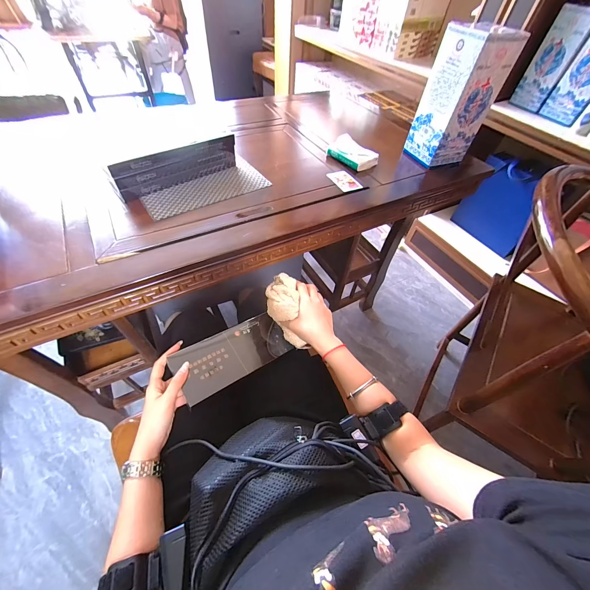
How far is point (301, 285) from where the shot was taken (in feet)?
1.745

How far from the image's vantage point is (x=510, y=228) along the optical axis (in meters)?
1.227

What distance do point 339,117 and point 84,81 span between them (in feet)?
5.273

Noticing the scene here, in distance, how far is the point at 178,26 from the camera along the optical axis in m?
2.001

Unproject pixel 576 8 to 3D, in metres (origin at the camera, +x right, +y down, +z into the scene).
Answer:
(0.916, -0.932, 0.873)

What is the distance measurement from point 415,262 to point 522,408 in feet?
3.446

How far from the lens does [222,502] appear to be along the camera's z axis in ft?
1.054

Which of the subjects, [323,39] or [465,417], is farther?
[323,39]

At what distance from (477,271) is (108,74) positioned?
2.351m

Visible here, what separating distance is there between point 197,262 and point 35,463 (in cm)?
98.8

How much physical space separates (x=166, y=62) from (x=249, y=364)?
8.824 ft

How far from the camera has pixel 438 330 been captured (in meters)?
1.287

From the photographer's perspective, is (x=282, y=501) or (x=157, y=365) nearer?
(x=282, y=501)

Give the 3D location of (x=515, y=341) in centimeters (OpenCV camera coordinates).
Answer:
(64.4, 13.7, 78.5)

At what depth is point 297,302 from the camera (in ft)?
1.659

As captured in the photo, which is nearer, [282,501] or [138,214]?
[282,501]

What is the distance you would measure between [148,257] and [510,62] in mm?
884

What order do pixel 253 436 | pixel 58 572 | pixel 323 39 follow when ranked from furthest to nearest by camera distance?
pixel 323 39, pixel 58 572, pixel 253 436

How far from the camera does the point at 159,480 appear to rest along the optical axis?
14.64 inches

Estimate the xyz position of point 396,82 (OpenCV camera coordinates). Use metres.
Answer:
(0.641, -1.337, 1.690)

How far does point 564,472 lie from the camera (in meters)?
0.542

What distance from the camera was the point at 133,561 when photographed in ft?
0.974

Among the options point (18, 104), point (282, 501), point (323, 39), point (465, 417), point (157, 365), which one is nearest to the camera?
point (282, 501)
